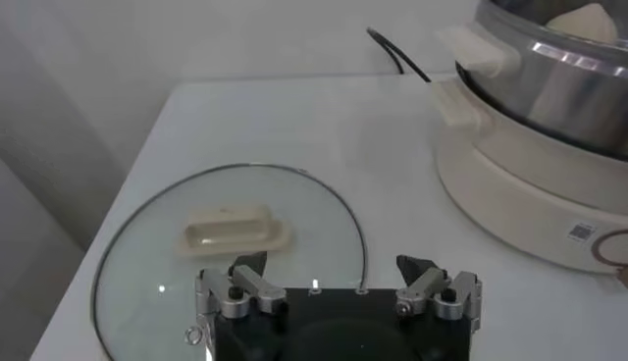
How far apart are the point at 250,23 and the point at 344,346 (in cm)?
57.5

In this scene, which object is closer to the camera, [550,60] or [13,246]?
[550,60]

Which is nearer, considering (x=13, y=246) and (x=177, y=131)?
(x=177, y=131)

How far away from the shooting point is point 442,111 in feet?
1.120

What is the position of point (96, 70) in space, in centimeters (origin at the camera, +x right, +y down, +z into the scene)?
(-41.2, -21.0, 60.1)

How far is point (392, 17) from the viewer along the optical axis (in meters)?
0.579

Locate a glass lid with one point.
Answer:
[147, 283]

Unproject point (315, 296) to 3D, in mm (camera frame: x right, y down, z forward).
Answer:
(0, 57, 159)

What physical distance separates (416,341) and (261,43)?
1.907 ft

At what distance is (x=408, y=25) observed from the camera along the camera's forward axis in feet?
1.943

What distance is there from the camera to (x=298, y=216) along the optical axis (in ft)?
1.278

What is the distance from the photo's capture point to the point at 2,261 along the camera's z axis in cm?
58.3

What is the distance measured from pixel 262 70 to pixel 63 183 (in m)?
0.575

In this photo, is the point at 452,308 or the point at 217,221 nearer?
the point at 452,308

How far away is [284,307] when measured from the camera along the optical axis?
150mm

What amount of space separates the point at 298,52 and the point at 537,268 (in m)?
0.508

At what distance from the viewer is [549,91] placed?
0.860 feet

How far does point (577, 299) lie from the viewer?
12.74 inches
